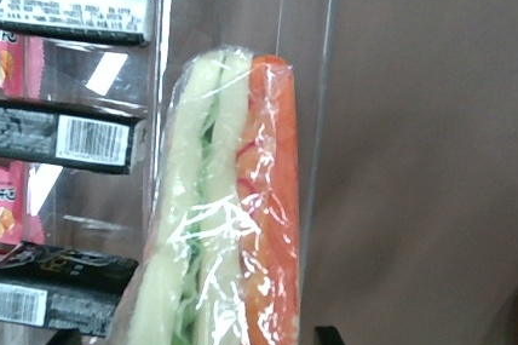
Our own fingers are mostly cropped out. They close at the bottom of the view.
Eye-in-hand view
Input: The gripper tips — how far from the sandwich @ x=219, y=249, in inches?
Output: Approximately 1.3 in
